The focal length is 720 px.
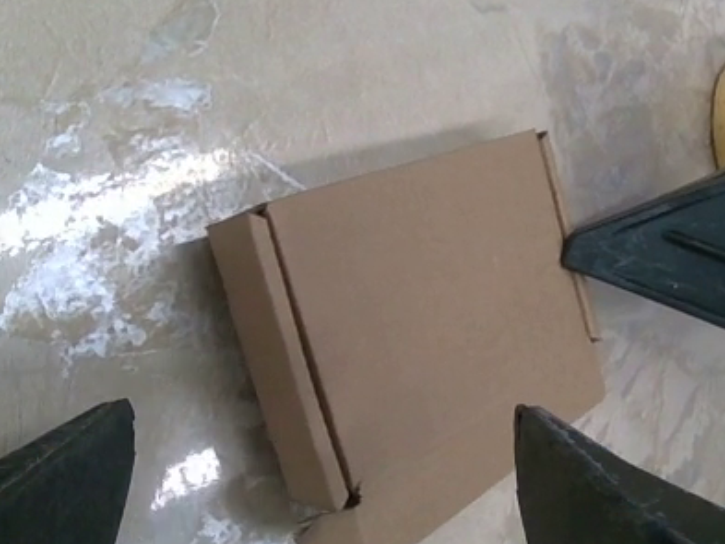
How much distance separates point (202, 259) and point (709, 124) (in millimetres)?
291

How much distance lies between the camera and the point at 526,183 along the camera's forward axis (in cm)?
25.6

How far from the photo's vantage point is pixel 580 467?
10.6 cm

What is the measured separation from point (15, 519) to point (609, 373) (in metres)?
0.267

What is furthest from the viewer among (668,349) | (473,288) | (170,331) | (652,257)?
(668,349)

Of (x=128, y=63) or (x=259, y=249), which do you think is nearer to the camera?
(x=259, y=249)

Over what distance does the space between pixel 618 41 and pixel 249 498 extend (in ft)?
0.869

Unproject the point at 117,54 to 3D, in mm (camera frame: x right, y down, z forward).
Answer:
(-69, -61, 204)

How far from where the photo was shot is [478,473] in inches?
8.79

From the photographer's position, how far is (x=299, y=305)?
0.188m

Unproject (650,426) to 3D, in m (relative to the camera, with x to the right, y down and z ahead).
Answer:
(0.132, 0.071, 0.326)

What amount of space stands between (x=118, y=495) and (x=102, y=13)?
0.136 m

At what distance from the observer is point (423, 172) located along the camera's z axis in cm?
22.3

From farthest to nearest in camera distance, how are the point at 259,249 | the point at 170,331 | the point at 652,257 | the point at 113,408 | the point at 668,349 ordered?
the point at 668,349 → the point at 652,257 → the point at 170,331 → the point at 259,249 → the point at 113,408

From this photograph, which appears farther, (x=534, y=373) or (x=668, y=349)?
(x=668, y=349)

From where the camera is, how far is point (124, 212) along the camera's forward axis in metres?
0.201

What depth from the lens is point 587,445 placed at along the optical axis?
11.7 centimetres

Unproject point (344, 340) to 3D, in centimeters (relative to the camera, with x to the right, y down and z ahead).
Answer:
(-0.5, 1.9, 19.6)

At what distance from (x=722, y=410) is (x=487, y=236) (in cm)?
20.4

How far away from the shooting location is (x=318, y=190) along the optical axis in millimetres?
196

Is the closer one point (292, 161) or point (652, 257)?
point (292, 161)

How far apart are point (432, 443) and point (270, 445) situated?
0.162 feet

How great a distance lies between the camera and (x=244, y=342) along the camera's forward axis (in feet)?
0.648
